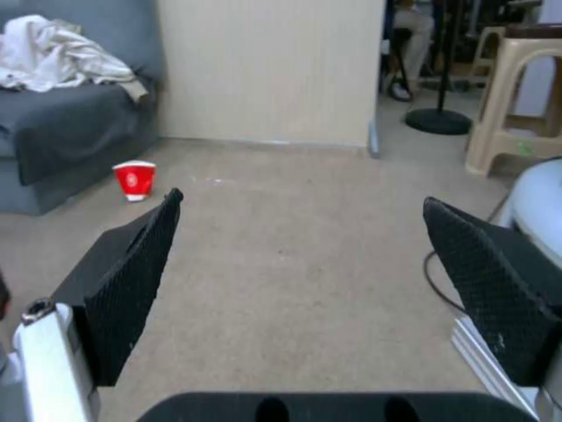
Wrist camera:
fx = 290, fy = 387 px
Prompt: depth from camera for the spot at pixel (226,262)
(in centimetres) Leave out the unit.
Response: 80.4

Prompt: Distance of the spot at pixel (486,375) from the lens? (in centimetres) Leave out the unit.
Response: 49.6

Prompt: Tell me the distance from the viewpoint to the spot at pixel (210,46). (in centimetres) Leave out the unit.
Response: 145.5

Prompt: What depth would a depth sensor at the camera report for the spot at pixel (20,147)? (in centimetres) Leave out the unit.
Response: 88.0

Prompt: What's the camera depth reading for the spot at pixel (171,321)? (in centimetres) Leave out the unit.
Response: 64.7

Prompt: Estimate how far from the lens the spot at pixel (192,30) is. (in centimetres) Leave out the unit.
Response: 144.1

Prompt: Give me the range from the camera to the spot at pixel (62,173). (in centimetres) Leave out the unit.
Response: 105.2

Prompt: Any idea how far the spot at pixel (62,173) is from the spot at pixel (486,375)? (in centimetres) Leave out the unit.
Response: 133.1

